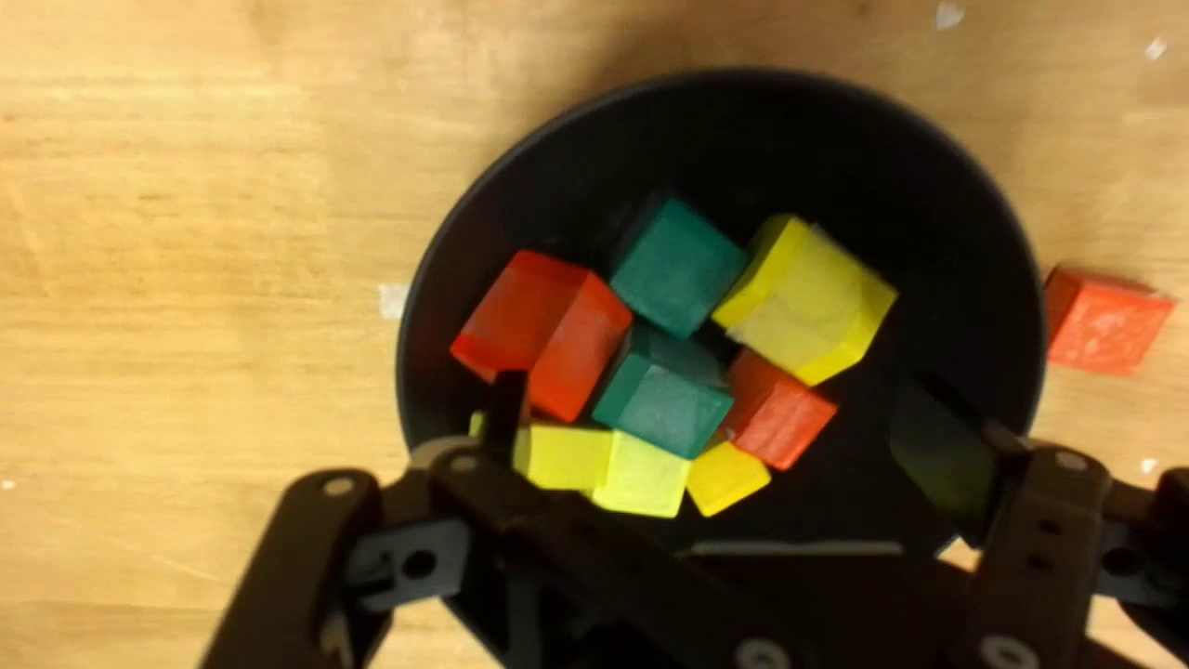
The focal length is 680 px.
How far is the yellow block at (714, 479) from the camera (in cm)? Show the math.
Physical size ≈ 2.4 cm
Edges: (690, 493), (754, 457)
Size in the image = √((754 − 690)² + (493 − 457)²) = 73 px
Distance from the camera = focal length × physical size ÷ size in the image = 680 × 2.4 ÷ 73 = 22.4 cm
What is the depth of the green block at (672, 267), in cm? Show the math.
Physical size ≈ 3.4 cm
Edges: (637, 312), (708, 222)
Size in the image = √((708 − 637)² + (312 − 222)²) = 115 px
Distance from the camera = focal length × physical size ÷ size in the image = 680 × 3.4 ÷ 115 = 20.1 cm
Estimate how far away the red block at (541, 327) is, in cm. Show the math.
Physical size ≈ 4.1 cm
Edges: (486, 295), (606, 365)
Size in the image = √((606 − 486)² + (365 − 295)²) = 139 px
Distance from the camera = focal length × physical size ÷ size in the image = 680 × 4.1 ÷ 139 = 20.1 cm
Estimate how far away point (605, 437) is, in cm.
20.7
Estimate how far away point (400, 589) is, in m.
0.11
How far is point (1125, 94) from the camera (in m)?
0.21
